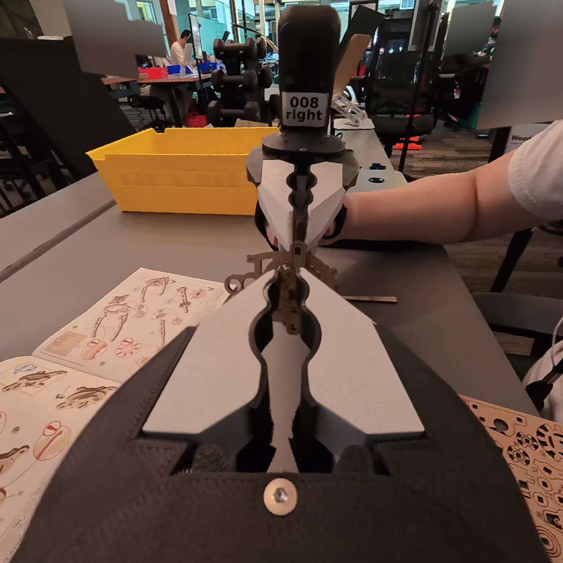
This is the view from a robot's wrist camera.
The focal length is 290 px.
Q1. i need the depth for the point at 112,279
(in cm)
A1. About 37 cm

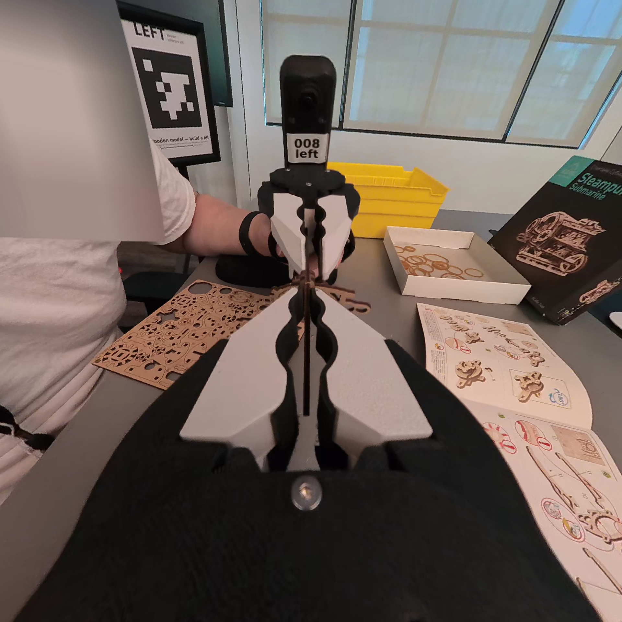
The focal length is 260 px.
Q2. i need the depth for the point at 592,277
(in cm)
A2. About 30 cm

